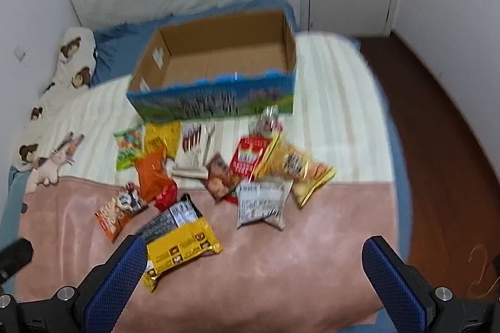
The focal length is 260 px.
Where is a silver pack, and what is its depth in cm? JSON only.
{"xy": [262, 205], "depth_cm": 41.1}
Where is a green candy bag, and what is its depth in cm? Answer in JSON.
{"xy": [127, 146], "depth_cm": 50.6}
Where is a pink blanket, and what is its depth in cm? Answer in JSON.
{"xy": [277, 277], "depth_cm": 37.6}
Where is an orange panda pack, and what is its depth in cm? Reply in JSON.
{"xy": [119, 210], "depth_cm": 42.6}
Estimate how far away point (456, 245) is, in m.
1.008
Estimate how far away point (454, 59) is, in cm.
126.5
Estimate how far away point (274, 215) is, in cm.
40.5
